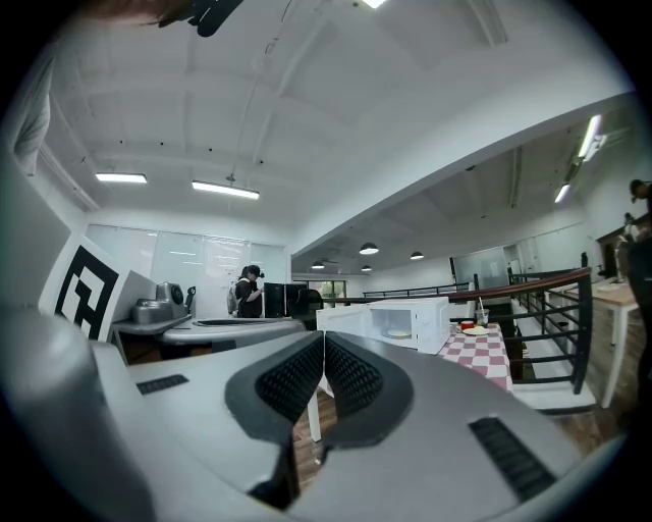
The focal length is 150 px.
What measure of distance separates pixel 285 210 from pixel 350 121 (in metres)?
2.772

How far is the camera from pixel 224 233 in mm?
3214

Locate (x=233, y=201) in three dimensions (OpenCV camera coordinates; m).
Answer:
(-2.341, -1.442, 3.363)

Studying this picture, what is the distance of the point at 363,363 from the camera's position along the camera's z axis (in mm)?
70

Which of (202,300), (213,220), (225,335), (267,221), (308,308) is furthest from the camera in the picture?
(267,221)

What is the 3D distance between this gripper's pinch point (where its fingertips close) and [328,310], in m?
0.693

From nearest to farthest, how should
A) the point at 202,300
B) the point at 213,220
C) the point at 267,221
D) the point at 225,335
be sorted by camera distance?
the point at 225,335
the point at 202,300
the point at 213,220
the point at 267,221

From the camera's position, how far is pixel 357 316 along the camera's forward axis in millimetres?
878

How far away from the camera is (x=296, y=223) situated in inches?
160.10

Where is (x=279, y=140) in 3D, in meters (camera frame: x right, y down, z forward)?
(-0.870, -2.163, 2.319)

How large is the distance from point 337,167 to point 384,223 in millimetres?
2595

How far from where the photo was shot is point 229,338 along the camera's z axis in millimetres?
81

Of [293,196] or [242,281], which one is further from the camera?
[293,196]

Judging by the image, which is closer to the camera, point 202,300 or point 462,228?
point 202,300

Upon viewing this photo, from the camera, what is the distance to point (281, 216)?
4.053 metres

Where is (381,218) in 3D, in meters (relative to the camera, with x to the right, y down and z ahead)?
(1.588, -1.187, 4.298)

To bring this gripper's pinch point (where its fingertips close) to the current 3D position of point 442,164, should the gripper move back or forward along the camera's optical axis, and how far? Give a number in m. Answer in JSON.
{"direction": "forward", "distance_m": 1.021}

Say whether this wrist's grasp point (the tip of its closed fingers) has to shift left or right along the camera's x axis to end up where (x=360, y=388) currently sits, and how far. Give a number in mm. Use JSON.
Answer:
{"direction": "right", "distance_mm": 25}

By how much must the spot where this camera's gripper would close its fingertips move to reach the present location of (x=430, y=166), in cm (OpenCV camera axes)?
(104.0, -98.0, 112.9)

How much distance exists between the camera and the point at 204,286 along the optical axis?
271.5 centimetres

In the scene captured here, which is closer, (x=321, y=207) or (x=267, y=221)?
(x=321, y=207)

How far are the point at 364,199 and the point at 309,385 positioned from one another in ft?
7.212

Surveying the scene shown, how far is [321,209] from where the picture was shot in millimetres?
3018

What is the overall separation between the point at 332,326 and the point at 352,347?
2.416 ft

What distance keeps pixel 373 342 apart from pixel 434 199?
4.441m

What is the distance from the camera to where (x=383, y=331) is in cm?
92.1

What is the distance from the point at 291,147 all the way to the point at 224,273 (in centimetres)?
298.4
